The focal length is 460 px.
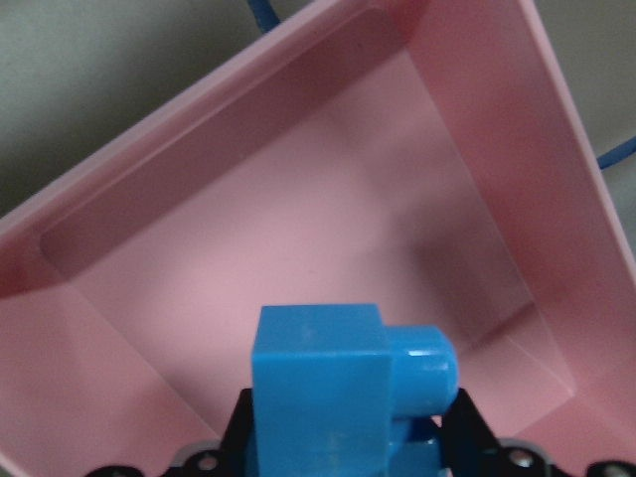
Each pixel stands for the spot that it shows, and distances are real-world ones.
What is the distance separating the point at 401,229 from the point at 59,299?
181 millimetres

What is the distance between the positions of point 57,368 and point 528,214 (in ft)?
0.76

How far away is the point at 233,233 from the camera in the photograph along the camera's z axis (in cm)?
24.1

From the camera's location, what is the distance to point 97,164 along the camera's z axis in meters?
0.17

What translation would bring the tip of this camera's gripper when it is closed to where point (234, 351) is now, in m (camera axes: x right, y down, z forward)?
(-0.062, 0.006, 0.104)

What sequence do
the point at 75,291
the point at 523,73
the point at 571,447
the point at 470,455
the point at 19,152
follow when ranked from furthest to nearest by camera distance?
the point at 571,447
the point at 75,291
the point at 19,152
the point at 523,73
the point at 470,455

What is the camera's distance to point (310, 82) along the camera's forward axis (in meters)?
0.23

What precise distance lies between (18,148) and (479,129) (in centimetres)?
21.7

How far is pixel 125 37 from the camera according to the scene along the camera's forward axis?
8.28 inches

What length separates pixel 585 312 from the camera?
23.3 centimetres

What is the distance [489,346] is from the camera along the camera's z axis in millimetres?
293

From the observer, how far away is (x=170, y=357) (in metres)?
0.26

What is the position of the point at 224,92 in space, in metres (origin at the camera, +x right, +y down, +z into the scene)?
(-0.043, -0.066, 0.206)

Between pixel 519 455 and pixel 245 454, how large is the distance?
0.07 meters

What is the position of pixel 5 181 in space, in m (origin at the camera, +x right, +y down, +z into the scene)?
(-0.151, -0.028, 0.220)

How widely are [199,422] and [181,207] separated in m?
0.13

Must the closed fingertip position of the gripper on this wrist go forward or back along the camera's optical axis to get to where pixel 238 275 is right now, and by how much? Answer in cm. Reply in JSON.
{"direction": "forward", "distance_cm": 8.9}

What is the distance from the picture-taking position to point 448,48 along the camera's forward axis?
0.644 ft

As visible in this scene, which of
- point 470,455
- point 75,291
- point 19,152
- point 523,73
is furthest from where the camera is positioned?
point 75,291

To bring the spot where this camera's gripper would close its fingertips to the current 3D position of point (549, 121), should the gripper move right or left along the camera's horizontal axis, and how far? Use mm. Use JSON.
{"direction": "right", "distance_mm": 70}

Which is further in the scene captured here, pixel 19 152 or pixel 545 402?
pixel 545 402

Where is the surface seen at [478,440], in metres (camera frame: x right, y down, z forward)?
(0.040, 0.051, 0.118)

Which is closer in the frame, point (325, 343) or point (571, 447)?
point (325, 343)

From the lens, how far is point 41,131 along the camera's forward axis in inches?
8.51

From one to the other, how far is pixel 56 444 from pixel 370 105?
0.683ft

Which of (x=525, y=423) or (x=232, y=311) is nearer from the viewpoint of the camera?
(x=232, y=311)

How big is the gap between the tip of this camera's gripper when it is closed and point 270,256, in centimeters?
10.8
